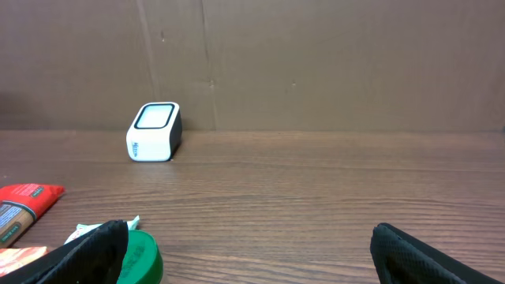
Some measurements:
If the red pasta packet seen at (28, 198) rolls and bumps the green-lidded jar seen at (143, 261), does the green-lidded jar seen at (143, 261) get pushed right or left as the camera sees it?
right
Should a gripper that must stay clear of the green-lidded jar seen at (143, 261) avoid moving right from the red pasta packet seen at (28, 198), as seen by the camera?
yes
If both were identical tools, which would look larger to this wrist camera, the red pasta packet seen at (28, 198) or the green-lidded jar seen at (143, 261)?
the green-lidded jar
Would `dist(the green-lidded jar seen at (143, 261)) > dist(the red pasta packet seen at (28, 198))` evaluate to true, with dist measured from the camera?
no
